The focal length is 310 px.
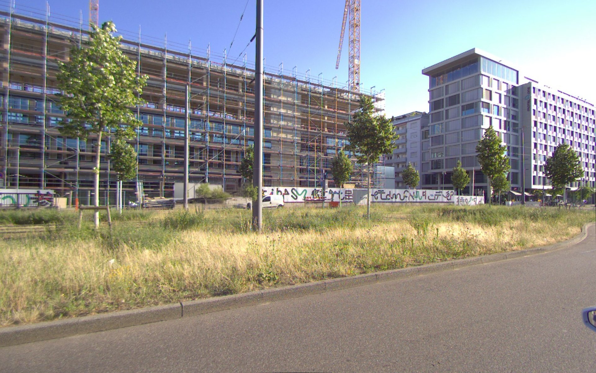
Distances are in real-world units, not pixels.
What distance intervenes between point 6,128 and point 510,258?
45.8 m

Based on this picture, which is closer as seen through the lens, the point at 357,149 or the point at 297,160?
the point at 357,149

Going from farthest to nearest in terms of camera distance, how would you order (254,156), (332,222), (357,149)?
(357,149) > (332,222) > (254,156)

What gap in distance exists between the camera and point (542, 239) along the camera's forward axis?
9.18 meters

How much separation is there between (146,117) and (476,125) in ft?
231

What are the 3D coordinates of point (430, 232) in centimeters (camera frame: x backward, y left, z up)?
(-868, -368, -121)

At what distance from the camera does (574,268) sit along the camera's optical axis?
6.16 metres

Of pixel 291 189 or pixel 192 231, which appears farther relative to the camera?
pixel 291 189

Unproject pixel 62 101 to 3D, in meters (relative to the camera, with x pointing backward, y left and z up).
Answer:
(-8.05, 6.28, 2.22)

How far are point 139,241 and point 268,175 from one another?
43034 mm

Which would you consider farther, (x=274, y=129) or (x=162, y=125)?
(x=274, y=129)

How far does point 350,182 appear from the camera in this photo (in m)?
50.9

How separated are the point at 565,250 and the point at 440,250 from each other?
3834 mm

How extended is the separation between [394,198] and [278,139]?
851 inches

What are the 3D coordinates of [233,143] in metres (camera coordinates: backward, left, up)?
(-46.89, 10.25, 6.61)

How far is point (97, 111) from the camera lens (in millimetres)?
8390

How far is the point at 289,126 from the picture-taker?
49808mm

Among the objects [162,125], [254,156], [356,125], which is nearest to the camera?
[254,156]

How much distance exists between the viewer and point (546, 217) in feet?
43.6

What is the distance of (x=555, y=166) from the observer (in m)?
23.3

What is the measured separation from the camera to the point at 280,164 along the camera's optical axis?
5016 centimetres

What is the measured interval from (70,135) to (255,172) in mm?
5362

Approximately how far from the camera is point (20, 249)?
268 inches
